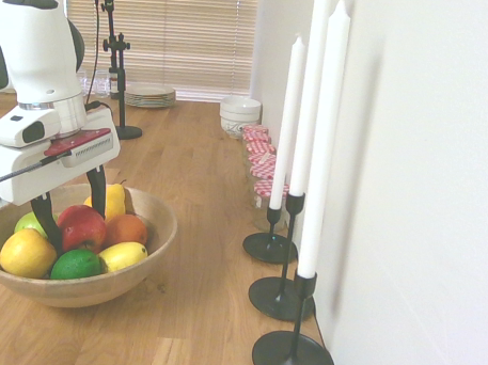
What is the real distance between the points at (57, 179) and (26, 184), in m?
0.048
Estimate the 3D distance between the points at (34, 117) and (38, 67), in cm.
6.4
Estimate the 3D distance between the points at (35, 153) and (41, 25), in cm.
16.5
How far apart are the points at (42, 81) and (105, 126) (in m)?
0.136
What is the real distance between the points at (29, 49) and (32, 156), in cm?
13.9
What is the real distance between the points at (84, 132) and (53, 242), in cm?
16.8
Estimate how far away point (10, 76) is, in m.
0.554
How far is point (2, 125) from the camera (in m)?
0.540
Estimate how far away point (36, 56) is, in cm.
52.1
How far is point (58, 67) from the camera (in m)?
0.537
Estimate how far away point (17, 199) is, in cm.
54.7
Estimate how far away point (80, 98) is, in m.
0.576
